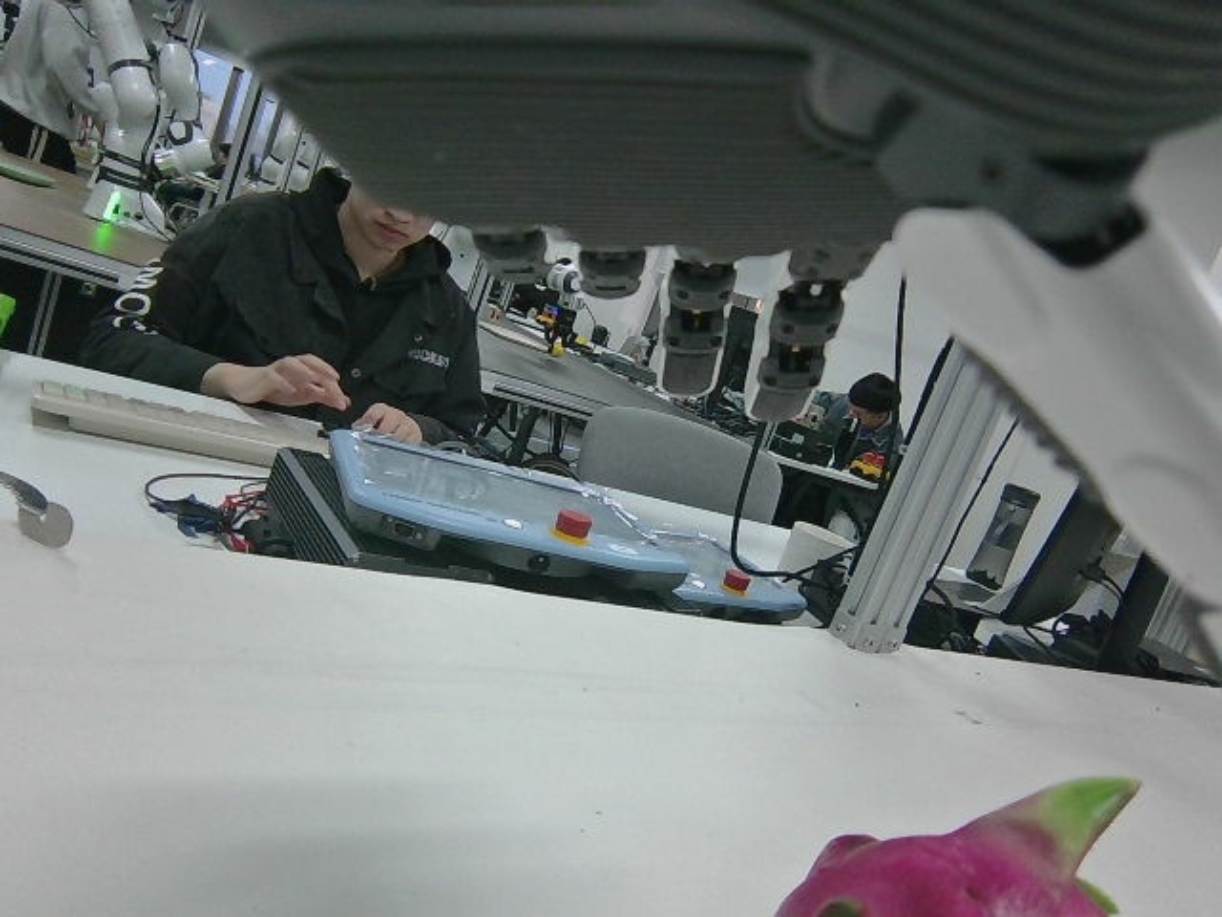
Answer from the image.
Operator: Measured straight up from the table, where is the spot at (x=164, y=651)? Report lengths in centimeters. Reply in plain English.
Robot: Relative to the table, the height of the spot at (x=164, y=651) is 0.0 centimeters.
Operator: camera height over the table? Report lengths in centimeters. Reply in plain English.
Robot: The lens's height over the table is 20.8 centimeters.
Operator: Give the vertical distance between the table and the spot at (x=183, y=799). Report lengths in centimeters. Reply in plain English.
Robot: The spot at (x=183, y=799) is 0.0 centimeters above the table.
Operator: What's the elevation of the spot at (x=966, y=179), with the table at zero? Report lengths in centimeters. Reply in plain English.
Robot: Measured up from the table, the spot at (x=966, y=179) is at 23.0 centimeters.
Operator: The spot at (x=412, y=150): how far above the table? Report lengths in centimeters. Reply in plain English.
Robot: The spot at (x=412, y=150) is 21.6 centimeters above the table.
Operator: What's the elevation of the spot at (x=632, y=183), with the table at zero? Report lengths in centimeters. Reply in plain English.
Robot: Measured up from the table, the spot at (x=632, y=183) is at 22.1 centimeters.
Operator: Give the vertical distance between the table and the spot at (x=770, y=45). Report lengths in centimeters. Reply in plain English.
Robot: The spot at (x=770, y=45) is 23.3 centimeters above the table.
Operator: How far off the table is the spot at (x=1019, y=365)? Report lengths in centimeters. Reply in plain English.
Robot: The spot at (x=1019, y=365) is 21.7 centimeters above the table.
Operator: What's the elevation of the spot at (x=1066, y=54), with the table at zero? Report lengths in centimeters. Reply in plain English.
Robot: Measured up from the table, the spot at (x=1066, y=54) is at 23.8 centimeters.
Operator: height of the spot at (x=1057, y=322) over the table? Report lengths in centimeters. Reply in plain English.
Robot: Measured up from the table, the spot at (x=1057, y=322) is at 22.1 centimeters.
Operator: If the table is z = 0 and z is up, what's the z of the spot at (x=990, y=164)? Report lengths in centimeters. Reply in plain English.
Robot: The spot at (x=990, y=164) is 23.1 centimeters above the table.
